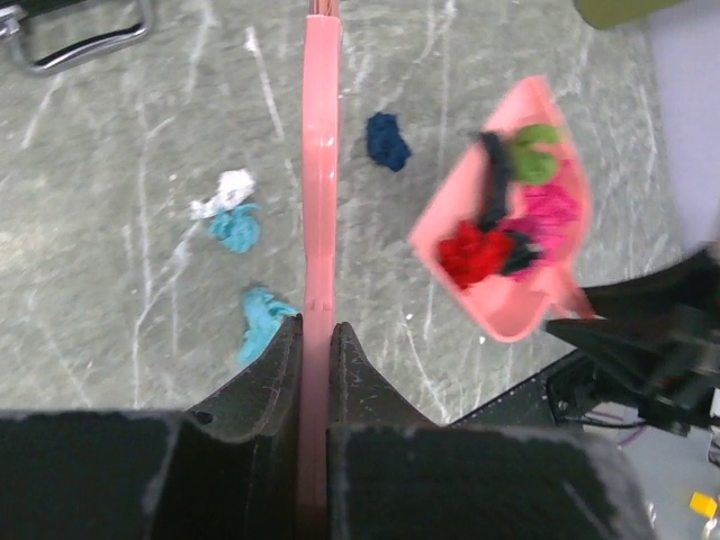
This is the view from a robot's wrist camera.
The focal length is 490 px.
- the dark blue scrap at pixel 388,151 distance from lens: 0.469 m
